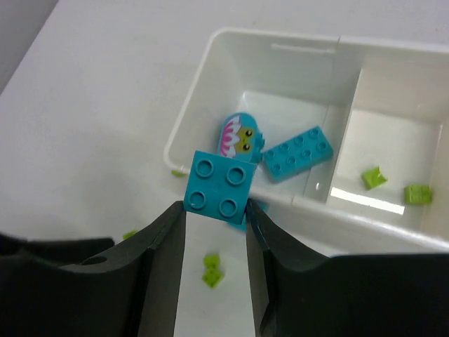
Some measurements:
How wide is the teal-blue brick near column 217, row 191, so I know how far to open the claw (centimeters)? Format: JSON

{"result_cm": 3.1}

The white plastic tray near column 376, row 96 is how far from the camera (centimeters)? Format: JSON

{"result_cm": 26.6}

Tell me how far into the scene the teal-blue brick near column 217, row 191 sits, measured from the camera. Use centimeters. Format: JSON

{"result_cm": 13.9}

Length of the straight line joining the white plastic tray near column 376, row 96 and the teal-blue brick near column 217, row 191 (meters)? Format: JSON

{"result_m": 0.212}

